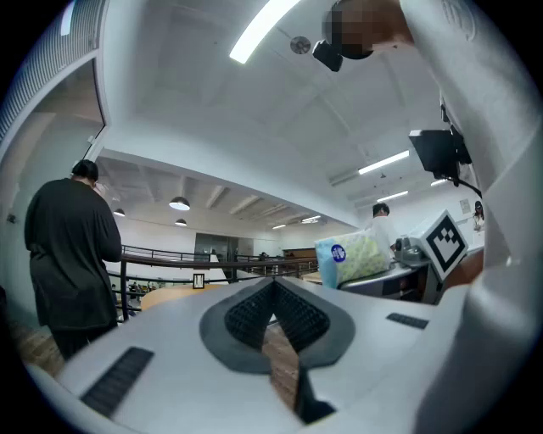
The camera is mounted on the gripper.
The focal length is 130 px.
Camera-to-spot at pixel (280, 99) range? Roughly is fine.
~1.8 m
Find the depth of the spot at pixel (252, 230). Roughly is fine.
~6.7 m
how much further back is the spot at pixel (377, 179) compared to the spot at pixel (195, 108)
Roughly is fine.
~2.0 m
